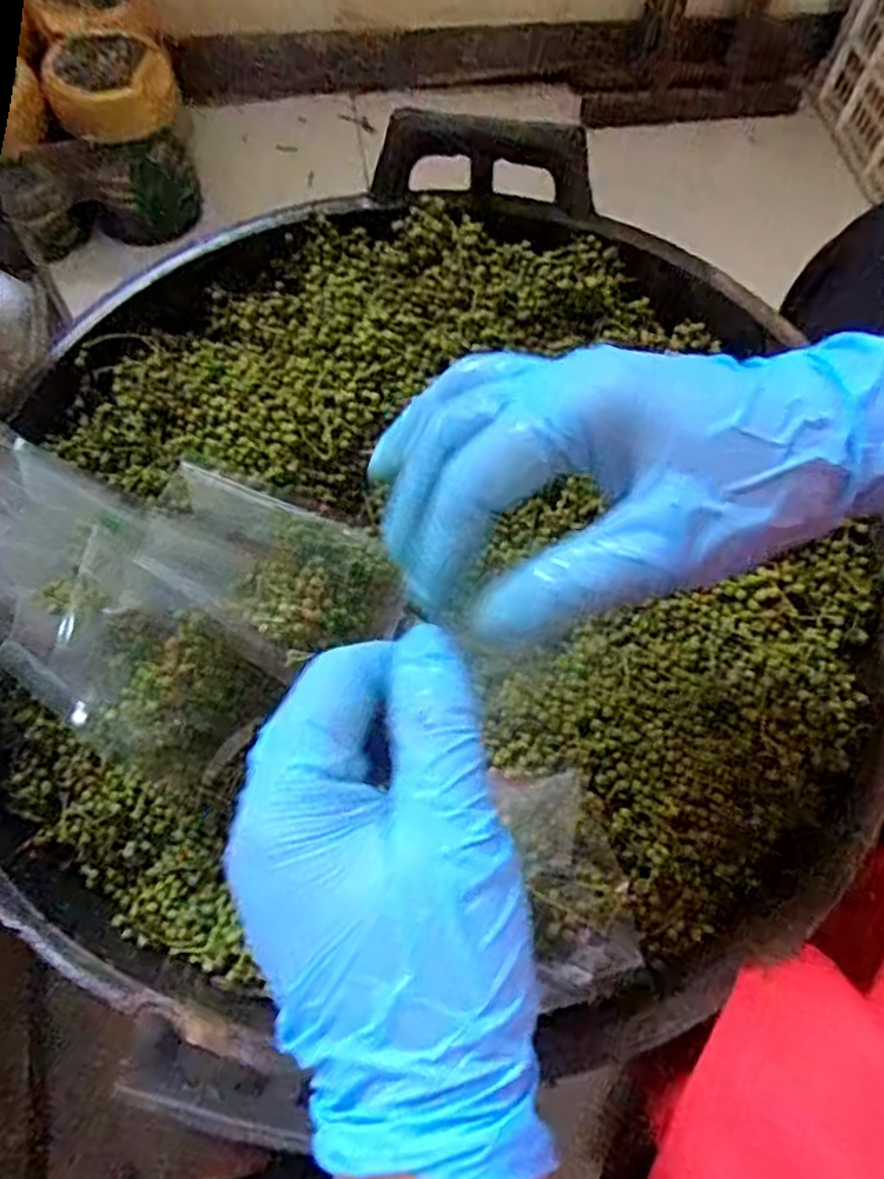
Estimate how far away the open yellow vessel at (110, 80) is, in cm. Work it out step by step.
Opposite edges: (41, 87), (179, 87)
Physical size: about 14.9 cm
Size in pixels = 179 - 41 = 138 px
Focal length: about 780 px
Depth = focal length * physical size / size in pixels = 780 * 14.9 / 138 = 84.2 cm
